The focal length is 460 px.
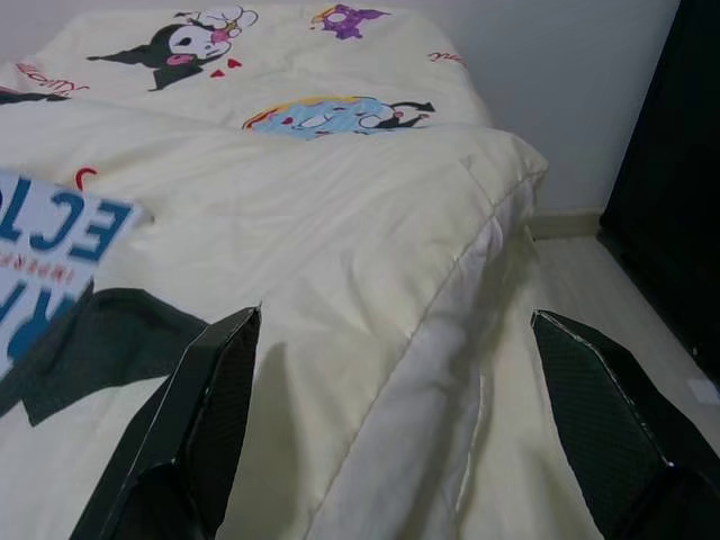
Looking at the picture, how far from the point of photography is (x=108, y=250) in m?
0.23

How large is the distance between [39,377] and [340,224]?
0.12 meters

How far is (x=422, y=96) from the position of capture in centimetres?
52.0

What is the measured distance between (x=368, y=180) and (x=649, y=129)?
2.940 feet

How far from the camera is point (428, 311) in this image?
15.7 centimetres

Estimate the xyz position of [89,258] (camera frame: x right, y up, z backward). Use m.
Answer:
(-0.137, 0.003, -0.234)

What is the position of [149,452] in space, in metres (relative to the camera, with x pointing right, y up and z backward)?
(-0.030, -0.027, -0.066)

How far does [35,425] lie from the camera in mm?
137

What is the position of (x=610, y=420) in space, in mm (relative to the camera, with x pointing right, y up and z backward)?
(44, -27, -79)

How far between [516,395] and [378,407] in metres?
0.11

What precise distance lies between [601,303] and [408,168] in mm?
880

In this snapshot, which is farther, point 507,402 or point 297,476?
point 507,402

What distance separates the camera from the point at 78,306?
0.19 m

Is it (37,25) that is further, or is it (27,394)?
(37,25)

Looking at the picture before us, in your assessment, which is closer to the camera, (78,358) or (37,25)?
(78,358)

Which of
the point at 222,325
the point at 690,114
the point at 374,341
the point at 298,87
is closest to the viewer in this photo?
the point at 222,325

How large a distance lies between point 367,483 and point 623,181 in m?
1.04

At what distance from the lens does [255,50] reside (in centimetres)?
67.5

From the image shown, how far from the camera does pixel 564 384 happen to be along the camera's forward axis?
0.320 feet

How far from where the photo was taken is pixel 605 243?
3.492ft

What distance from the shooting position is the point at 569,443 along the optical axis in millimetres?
94

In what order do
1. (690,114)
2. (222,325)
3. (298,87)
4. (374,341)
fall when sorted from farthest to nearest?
(690,114)
(298,87)
(374,341)
(222,325)

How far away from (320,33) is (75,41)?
1.334 ft
